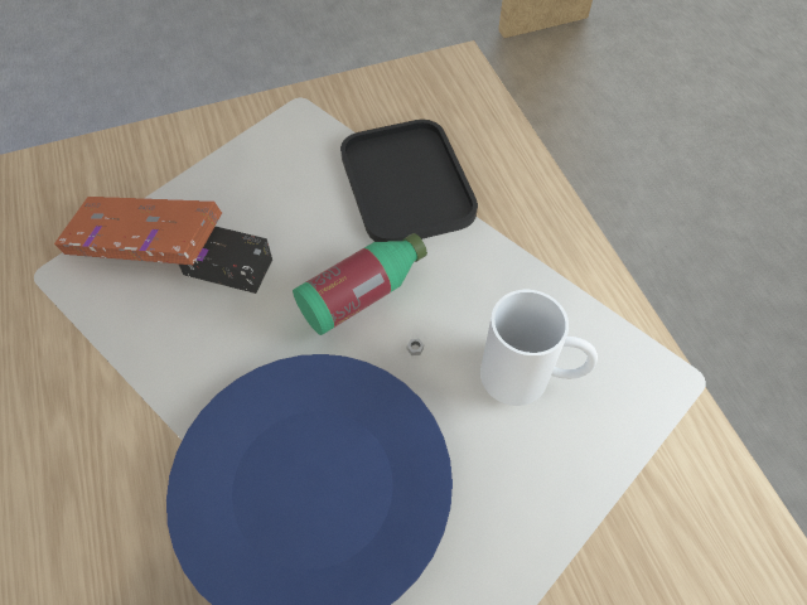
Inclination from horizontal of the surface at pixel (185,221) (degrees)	15
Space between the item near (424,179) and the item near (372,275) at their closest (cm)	1.8
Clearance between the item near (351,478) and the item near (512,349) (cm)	6.8
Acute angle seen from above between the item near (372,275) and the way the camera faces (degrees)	53
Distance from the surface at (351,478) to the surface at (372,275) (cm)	21.1
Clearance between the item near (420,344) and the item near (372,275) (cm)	5.7
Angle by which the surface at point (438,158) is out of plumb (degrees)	90
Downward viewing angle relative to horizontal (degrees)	58
